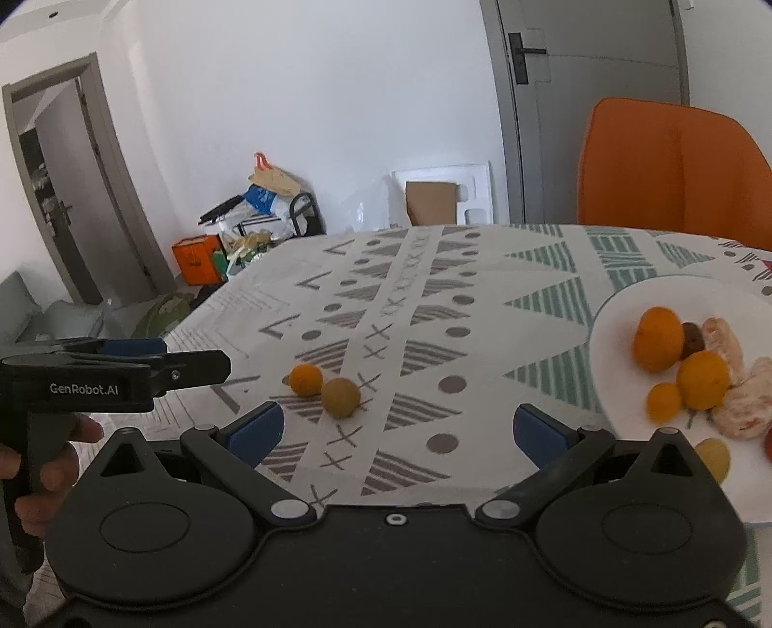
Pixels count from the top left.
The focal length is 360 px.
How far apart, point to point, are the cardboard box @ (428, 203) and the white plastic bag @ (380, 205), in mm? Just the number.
233
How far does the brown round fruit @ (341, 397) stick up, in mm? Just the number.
20
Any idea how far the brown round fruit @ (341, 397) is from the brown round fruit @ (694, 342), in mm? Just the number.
247
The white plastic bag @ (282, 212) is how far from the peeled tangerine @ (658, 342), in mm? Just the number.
1768
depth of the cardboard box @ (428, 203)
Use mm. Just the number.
1630
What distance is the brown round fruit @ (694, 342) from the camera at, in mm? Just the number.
184
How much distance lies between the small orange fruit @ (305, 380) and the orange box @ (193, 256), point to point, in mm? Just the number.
2419
